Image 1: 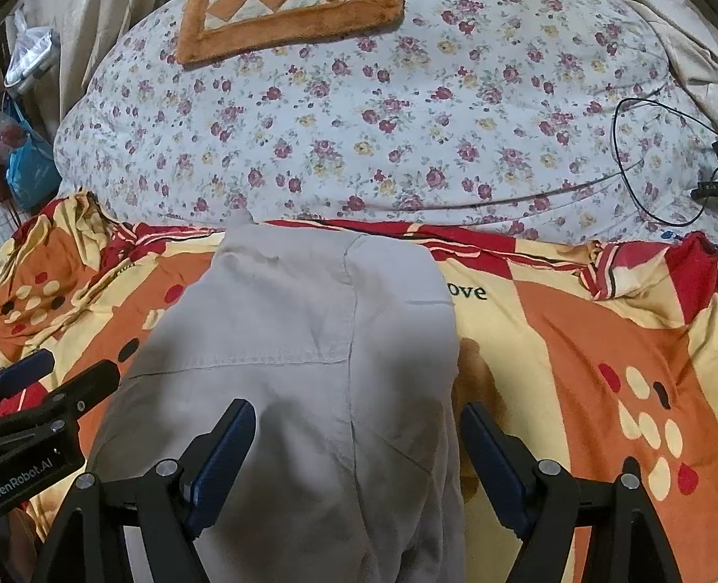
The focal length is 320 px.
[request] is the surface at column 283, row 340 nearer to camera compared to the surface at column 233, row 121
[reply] yep
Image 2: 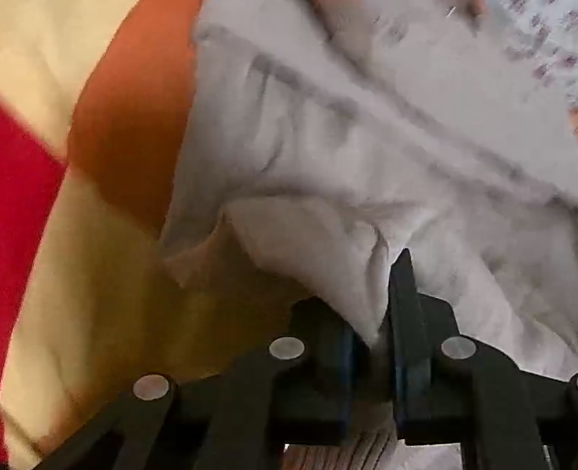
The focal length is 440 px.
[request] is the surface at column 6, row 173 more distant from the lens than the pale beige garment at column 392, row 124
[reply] nope
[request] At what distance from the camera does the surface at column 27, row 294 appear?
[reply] 174 mm
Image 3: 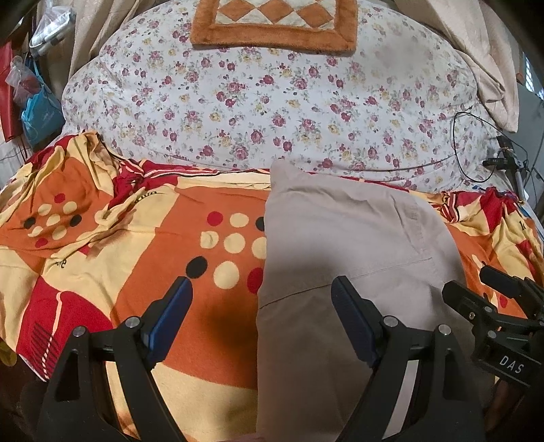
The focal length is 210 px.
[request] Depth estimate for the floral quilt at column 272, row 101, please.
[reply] 397 mm
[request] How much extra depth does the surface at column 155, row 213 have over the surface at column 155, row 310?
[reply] 237 mm
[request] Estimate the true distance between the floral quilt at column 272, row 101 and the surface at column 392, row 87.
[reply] 317 mm
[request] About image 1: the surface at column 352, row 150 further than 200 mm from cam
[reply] yep
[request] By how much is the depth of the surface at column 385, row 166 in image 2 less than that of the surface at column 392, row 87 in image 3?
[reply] 103 mm
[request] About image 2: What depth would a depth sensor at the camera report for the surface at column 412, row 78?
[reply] 287 mm
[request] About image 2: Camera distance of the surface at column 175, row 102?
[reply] 230 mm
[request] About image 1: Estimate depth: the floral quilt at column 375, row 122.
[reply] 390 mm
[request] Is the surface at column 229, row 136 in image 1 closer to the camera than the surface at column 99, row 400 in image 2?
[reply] nope
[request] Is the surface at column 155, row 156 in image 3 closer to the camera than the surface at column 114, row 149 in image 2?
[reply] nope
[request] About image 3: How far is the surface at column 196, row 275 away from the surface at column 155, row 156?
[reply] 348 mm
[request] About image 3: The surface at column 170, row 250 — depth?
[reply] 256 mm
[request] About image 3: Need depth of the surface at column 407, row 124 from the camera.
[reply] 386 mm
